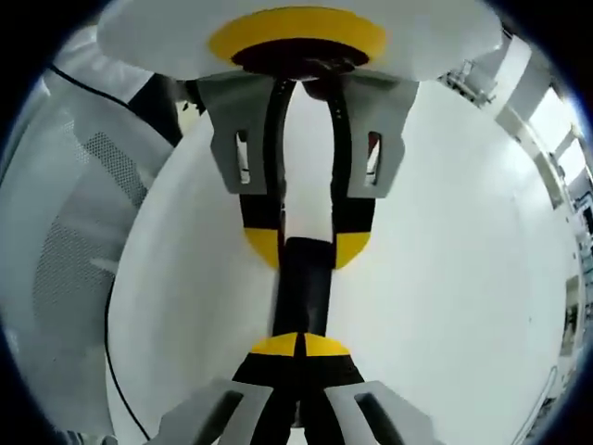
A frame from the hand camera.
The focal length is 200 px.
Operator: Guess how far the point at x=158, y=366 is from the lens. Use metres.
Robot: The point at x=158, y=366 sits about 0.118 m away.
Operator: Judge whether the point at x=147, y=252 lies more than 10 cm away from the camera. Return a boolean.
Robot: True
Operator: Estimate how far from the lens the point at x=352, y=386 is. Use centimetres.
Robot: Around 5.0 cm.
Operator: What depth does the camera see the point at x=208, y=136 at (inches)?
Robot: That's 8.2 in.
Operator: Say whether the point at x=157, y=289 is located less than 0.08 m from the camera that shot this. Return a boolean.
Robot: False
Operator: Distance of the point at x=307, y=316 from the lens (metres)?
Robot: The depth is 0.124 m.
